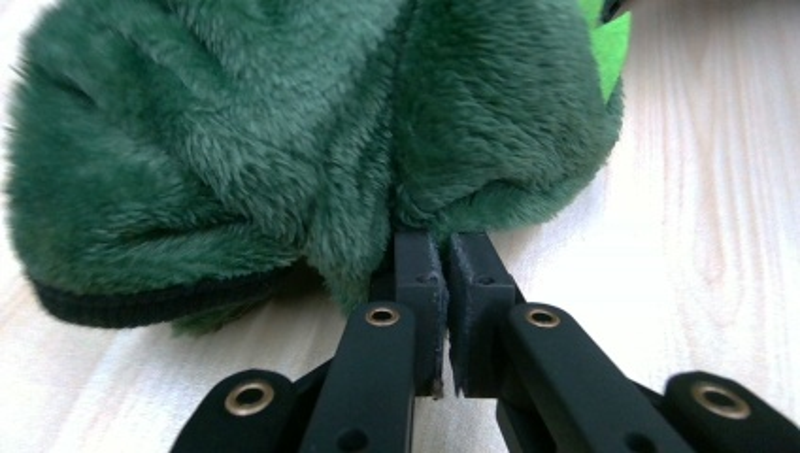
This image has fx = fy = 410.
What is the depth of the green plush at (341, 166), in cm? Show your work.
True size ≈ 12.2 cm
Edge pixels: (12, 166), (600, 166)
Apparent size = 600 − 12 = 588 px
Distance from the camera = focal length × true size / apparent size = 410 × 12.2 / 588 = 8.5 cm
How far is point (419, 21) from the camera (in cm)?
8.5
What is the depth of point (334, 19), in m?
0.10
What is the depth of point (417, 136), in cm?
8.7
